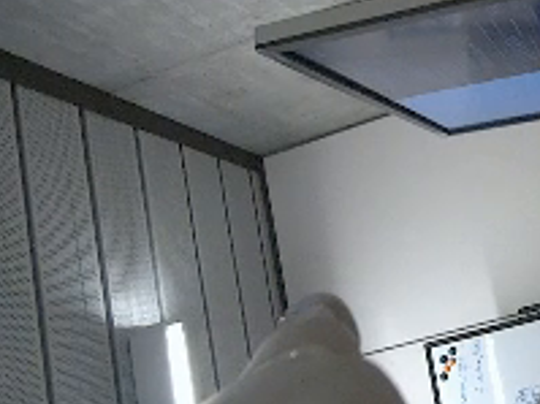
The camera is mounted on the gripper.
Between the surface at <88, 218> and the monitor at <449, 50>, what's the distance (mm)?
roughly 1477 millimeters
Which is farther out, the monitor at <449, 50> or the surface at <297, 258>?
It's the surface at <297, 258>.
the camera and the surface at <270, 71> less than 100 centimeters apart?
No.
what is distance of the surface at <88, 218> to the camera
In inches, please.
Roughly 79.4 inches from the viewpoint.
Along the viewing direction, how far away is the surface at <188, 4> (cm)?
182.5 centimeters.
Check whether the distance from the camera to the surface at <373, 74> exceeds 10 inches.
Yes.
